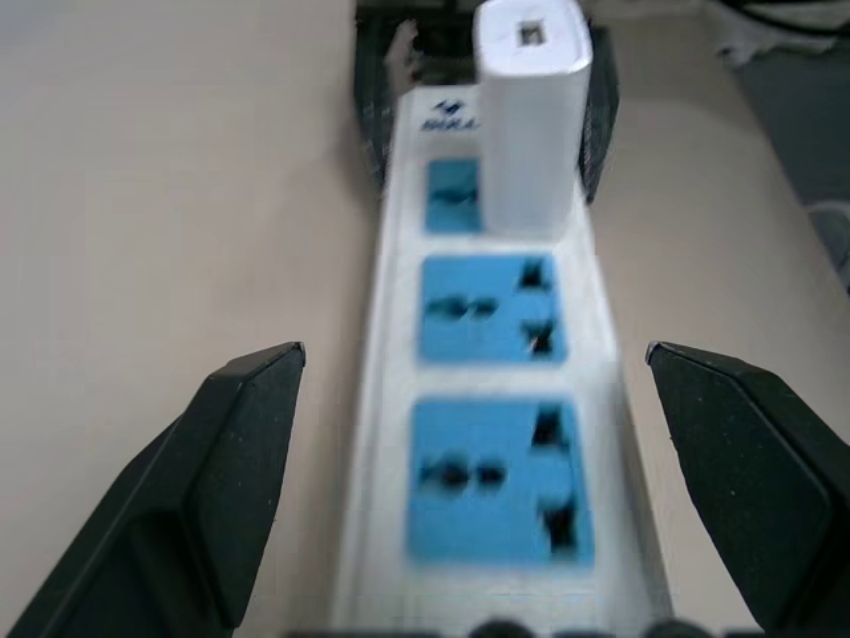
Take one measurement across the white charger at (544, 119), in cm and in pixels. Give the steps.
Actual span ≈ 2.4 cm
Edges: (481, 119), (582, 119)
Span in the image = 582 - 481 = 101 px
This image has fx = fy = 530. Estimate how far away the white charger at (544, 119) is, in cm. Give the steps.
Distance = focal length * actual span / span in the image = 530 * 2.4 / 101 = 12.6 cm
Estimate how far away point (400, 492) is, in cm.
10.2
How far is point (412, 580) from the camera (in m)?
0.09
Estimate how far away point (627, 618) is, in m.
0.09
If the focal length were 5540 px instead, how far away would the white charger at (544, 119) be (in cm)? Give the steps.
Distance = focal length * actual span / span in the image = 5540 * 2.4 / 101 = 131.6 cm
